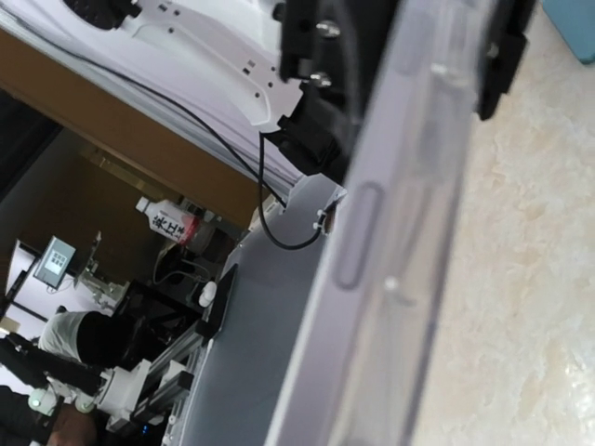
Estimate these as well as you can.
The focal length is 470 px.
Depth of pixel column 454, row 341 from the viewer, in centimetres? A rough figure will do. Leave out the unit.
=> 33
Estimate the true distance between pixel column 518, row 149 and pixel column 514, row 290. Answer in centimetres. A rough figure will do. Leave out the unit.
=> 13
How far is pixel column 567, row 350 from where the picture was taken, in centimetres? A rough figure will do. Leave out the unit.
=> 24
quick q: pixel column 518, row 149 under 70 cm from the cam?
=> Yes.
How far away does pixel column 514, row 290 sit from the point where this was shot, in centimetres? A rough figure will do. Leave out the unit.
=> 30
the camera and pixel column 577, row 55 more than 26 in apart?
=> No.
